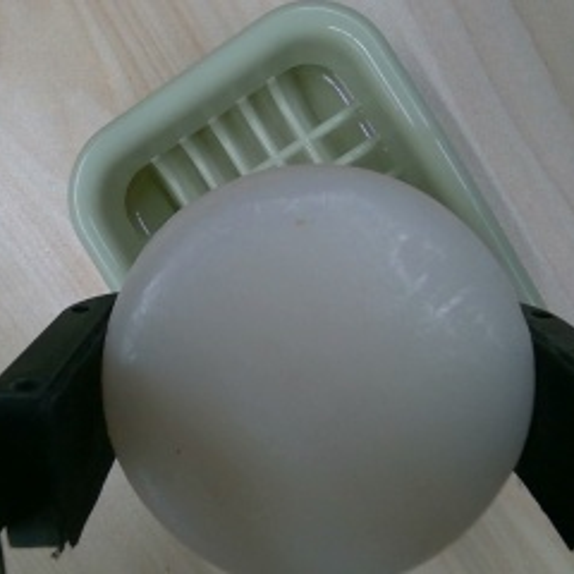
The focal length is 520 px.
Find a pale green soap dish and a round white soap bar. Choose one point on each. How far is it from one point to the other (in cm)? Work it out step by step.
Pale green soap dish: pixel (297, 96), depth: about 13.3 cm
Round white soap bar: pixel (319, 352), depth: about 7.2 cm
Difference across the image: about 5.8 cm
Depth difference = 13.3 - 7.2 = 6.1 cm
Total distance = sqrt(difference across the image^2 + depth difference^2) = sqrt(5.8^2 + 6.1^2) = 8.4 cm
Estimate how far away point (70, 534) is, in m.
0.07
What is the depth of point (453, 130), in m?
0.14
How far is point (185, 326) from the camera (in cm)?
7.3
